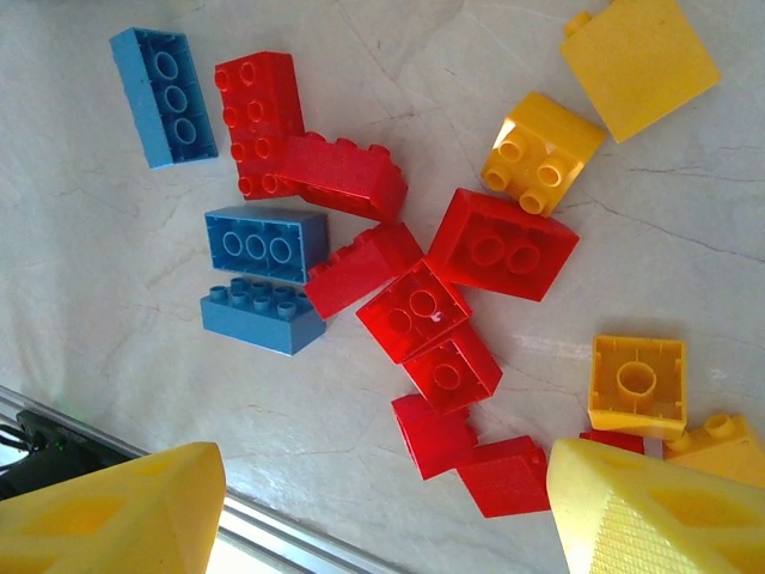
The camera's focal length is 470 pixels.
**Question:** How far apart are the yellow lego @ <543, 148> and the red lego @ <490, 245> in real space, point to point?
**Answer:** 40 mm.

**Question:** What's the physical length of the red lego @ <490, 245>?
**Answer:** 50 mm.

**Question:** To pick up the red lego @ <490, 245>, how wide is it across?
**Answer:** 34 mm.

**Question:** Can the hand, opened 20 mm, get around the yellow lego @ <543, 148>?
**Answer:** No.

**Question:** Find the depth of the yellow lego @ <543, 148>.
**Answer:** 161 mm.

